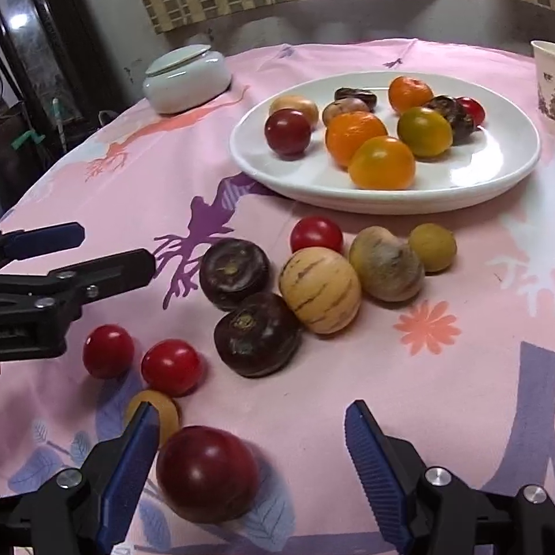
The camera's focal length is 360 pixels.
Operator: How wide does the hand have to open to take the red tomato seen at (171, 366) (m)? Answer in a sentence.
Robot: A gripper closing on the red tomato seen at (171, 366) needs an opening of about 0.029 m.
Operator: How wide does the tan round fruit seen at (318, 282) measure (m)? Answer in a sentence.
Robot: Measured across, the tan round fruit seen at (318, 282) comes to 0.040 m.
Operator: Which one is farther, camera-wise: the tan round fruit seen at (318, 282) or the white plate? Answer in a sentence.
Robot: Seen from the camera, of the tan round fruit seen at (318, 282) and the white plate the further one is the white plate.
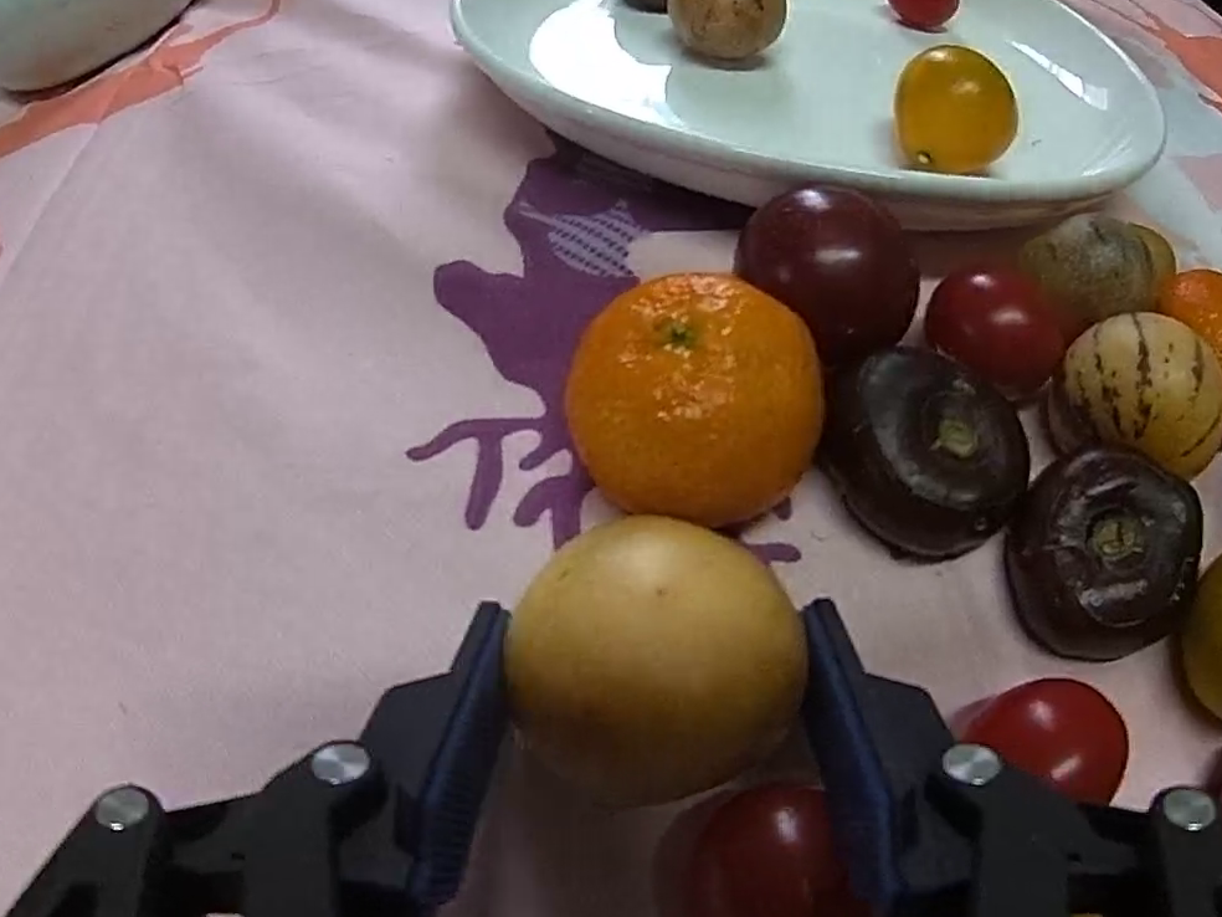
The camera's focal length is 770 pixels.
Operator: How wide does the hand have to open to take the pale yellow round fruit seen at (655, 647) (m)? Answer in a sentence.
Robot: A gripper closing on the pale yellow round fruit seen at (655, 647) needs an opening of about 0.044 m.
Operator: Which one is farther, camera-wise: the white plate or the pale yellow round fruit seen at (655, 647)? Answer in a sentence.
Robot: Seen from the camera, of the white plate and the pale yellow round fruit seen at (655, 647) the further one is the white plate.
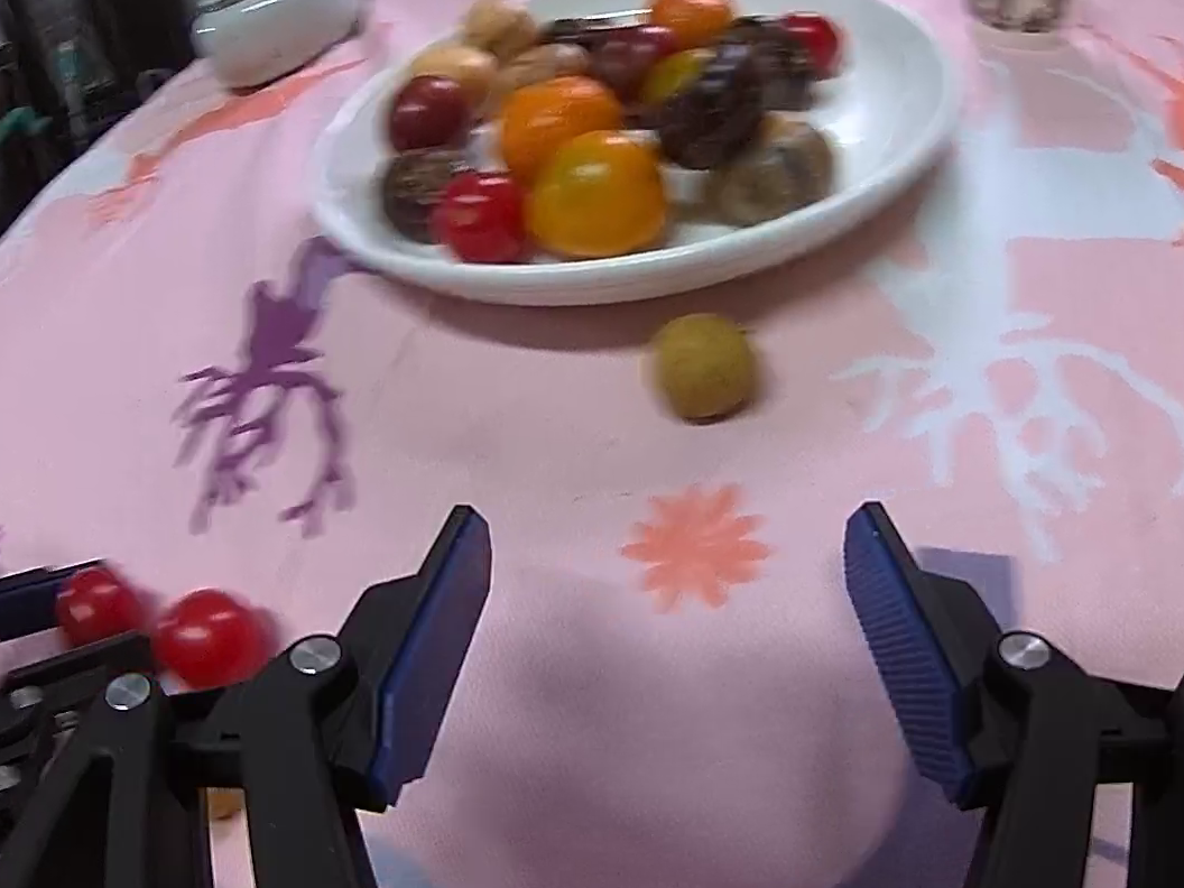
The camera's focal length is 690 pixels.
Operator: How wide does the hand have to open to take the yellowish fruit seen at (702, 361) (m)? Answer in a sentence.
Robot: A gripper closing on the yellowish fruit seen at (702, 361) needs an opening of about 0.025 m.
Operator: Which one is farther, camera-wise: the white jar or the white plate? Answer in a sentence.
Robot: Seen from the camera, of the white jar and the white plate the further one is the white jar.
